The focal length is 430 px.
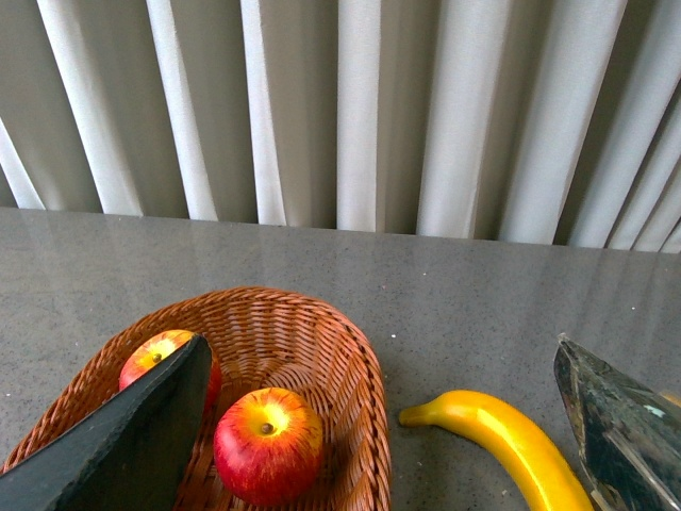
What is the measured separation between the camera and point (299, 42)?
539 mm

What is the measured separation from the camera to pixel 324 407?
0.364 metres

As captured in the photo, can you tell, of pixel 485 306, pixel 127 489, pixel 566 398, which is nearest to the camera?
pixel 127 489

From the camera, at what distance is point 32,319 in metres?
0.490

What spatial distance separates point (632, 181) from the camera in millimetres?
587

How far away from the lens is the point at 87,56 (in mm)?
571

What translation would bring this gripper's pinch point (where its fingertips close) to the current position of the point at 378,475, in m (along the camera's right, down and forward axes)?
(0.014, 0.107, 0.151)

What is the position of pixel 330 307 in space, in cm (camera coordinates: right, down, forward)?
(-0.8, 4.3, 39.1)

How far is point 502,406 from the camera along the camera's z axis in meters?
0.346

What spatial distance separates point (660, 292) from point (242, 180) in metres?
0.622

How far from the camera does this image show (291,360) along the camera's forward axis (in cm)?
41.1

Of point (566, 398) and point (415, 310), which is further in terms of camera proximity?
point (415, 310)

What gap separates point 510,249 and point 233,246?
419 mm

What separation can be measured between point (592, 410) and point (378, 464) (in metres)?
0.200

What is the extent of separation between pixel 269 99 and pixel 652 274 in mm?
578

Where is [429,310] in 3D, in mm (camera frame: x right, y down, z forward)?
(108, 60, 511)

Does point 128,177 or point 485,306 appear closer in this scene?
point 485,306

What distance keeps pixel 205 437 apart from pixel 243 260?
306 millimetres

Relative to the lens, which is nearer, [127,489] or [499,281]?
[127,489]

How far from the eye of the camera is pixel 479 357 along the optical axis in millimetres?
443

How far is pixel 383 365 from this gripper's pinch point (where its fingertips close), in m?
0.343

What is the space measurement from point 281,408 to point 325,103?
1.506 ft

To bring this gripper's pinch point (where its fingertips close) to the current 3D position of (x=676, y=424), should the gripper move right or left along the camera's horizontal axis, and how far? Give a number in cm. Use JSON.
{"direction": "right", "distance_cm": 4.7}

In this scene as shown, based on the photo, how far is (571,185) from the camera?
0.621 meters

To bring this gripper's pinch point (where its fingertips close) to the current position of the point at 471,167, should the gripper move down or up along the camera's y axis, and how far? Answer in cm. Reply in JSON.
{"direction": "up", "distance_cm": 15.3}

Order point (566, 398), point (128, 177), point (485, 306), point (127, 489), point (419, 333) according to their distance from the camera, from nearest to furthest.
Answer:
point (127, 489) → point (566, 398) → point (419, 333) → point (485, 306) → point (128, 177)

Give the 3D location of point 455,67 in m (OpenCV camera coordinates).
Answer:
(0.148, -0.244, 0.534)
